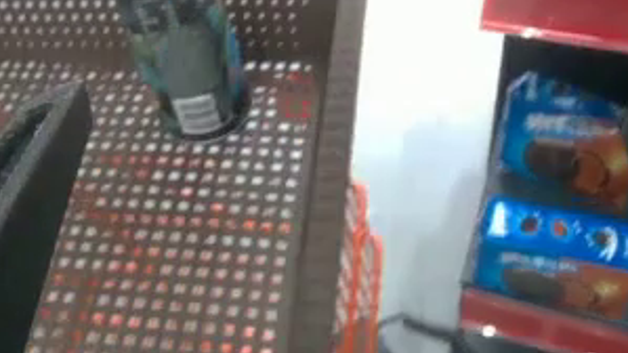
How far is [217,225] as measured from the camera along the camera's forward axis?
42.1 cm

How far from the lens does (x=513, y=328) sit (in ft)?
2.18

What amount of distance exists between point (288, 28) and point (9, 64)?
0.22 metres

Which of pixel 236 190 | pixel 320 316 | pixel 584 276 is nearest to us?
pixel 320 316

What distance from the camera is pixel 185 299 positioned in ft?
1.30

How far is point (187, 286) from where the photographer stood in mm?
402

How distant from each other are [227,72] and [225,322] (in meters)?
0.15

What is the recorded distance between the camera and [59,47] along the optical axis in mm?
512

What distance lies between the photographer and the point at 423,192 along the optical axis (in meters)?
1.26

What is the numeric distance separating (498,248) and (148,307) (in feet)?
1.07

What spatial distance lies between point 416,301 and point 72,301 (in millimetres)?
826

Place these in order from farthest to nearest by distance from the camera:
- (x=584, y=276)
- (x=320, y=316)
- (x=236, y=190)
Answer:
(x=584, y=276) > (x=236, y=190) > (x=320, y=316)

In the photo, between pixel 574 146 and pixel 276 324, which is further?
pixel 574 146

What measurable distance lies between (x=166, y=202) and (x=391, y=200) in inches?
33.96

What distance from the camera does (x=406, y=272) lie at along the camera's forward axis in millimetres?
1189

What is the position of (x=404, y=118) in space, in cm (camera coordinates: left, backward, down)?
(-17.7, -135.4, -11.5)

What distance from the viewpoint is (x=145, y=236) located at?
1.391ft

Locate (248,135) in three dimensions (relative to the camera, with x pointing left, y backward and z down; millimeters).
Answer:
(43, -455, -28)

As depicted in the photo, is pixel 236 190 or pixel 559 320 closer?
pixel 236 190

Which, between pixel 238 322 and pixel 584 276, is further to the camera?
pixel 584 276

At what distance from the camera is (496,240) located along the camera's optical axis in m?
0.59

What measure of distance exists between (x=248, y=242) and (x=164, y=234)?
2.13 inches

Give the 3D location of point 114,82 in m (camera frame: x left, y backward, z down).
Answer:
(0.146, -0.498, -0.069)
